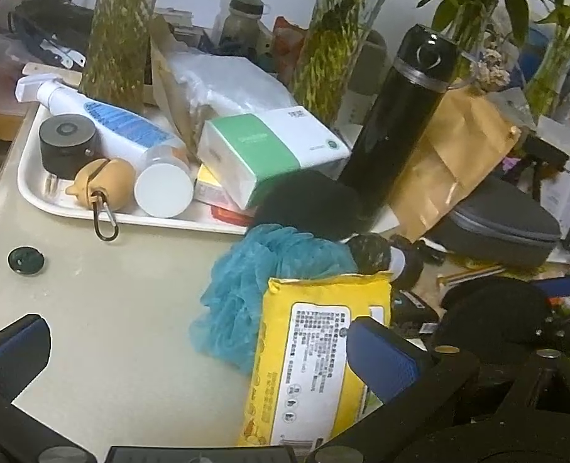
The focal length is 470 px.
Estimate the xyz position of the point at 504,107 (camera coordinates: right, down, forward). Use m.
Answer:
(0.403, -0.213, 0.750)

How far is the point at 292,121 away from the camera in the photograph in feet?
1.616

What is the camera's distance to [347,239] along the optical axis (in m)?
0.473

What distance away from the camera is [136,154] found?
450 millimetres

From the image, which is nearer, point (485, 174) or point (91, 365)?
point (91, 365)

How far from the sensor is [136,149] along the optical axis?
44.9cm

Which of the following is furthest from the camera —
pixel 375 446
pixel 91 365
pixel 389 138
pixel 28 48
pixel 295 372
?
pixel 28 48

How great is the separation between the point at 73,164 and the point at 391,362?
39.6 centimetres

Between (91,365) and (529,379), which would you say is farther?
(91,365)

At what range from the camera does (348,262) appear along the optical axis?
340mm

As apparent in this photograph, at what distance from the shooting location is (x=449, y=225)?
540 millimetres

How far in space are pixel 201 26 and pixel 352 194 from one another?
0.661m

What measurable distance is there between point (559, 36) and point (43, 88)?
0.846 metres

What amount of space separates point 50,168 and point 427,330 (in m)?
0.395

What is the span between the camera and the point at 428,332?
0.404 meters

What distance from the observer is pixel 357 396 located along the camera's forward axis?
0.888 feet

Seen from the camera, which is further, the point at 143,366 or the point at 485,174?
the point at 485,174

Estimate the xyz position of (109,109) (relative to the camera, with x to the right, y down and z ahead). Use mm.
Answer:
(-194, -137, 482)

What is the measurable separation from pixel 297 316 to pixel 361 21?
0.407 m

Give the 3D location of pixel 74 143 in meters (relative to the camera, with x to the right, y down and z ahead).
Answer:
(-0.201, -0.085, 0.410)

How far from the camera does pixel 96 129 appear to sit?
0.442 metres

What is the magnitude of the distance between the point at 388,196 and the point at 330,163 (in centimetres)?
10.3

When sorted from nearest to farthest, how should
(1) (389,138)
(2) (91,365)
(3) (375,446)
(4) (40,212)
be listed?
1. (3) (375,446)
2. (2) (91,365)
3. (4) (40,212)
4. (1) (389,138)
